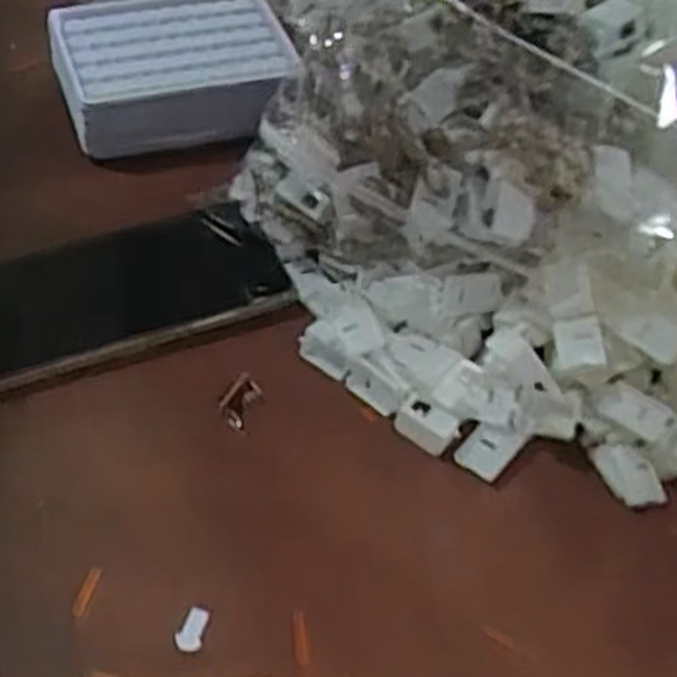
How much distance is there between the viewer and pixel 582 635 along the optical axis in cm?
38.0

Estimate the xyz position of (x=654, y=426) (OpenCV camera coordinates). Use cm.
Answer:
(14.1, 4.0, 43.3)

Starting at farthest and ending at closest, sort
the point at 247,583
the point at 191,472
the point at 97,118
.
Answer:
the point at 97,118 > the point at 191,472 > the point at 247,583

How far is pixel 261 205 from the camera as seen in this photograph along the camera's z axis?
0.480 metres

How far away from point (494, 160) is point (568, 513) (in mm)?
164

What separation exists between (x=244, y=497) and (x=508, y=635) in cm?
12.3

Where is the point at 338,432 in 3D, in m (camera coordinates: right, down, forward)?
(0.000, 0.044, 0.434)

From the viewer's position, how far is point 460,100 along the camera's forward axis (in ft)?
1.490

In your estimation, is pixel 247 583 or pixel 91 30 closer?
pixel 247 583

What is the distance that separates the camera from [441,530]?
40.3 centimetres

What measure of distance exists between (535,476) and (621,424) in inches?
1.80

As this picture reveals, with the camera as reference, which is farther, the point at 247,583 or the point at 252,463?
the point at 252,463

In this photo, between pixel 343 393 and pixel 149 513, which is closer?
pixel 149 513

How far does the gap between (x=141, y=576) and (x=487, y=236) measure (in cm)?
21.8

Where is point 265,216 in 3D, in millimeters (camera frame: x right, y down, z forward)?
(-39, -62, 484)

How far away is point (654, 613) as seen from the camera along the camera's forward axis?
39.2cm

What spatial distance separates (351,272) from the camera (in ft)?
1.592

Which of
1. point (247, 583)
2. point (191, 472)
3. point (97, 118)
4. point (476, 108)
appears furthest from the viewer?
point (97, 118)

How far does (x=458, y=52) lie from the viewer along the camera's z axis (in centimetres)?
47.2

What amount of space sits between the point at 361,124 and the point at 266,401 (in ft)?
0.484

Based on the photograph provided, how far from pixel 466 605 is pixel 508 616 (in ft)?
0.056

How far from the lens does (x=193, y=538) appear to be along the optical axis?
383mm

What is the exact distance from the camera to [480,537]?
403 millimetres
